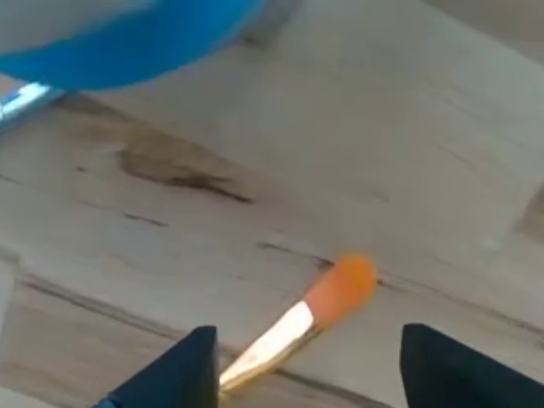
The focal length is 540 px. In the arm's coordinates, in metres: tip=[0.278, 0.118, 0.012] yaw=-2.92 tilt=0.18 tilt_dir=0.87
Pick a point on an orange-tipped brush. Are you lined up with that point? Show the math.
Orange-tipped brush: at (341, 292)
Spot straight below the gripper: (325, 288)
Error right in the image ≈ 0.004 m
Error up in the image ≈ -0.001 m
Image right, in the arm's axes = (cos(yaw), sin(yaw)) = (cos(-2.92), sin(-2.92)) = (-0.976, -0.220)
Image up, in the arm's axes = (-sin(yaw), cos(yaw)) = (0.220, -0.976)
Move = error right × image right + error up × image up = 0.004 × (-0.976, -0.220) + (-0.001) × (0.220, -0.976) = (-0.004, 0.000) m
New position = tip + move = (0.278, 0.118) + (-0.004, 0.000) = (0.274, 0.118) m
Distance to move = √((-0.004)² + 0.000²) = 0.004 m
Lined up (within 0.02 m)? 0.004 < 0.02, so yes
